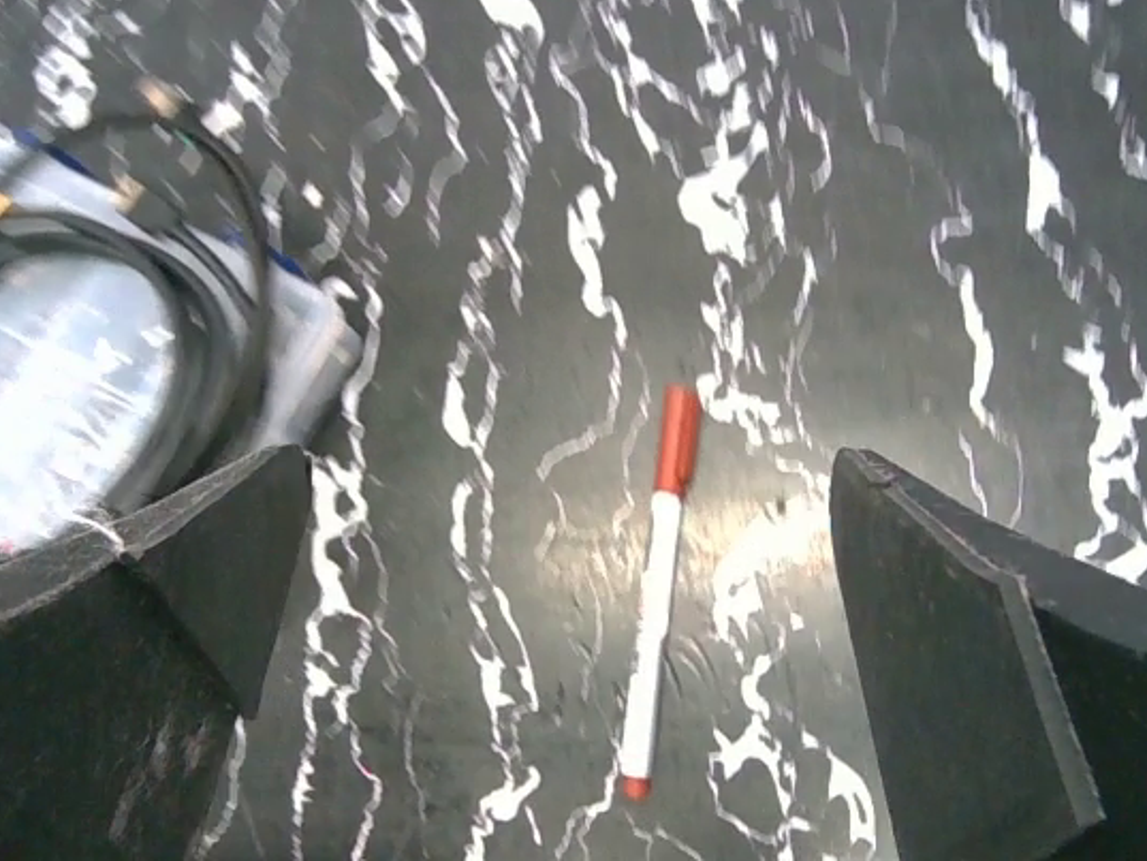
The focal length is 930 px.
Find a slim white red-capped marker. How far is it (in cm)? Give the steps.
Position in the image: (658, 586)
Opposite edges: (632, 797), (685, 386)
Apparent size = √((685 − 632)² + (797 − 386)²) = 414 px
Physical size ≈ 14.3 cm
Distance from the camera = focal length × physical size / apparent size = 930 × 14.3 / 414 = 32.1 cm
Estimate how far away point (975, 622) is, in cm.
9.1
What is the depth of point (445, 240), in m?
0.385
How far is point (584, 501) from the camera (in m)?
0.344
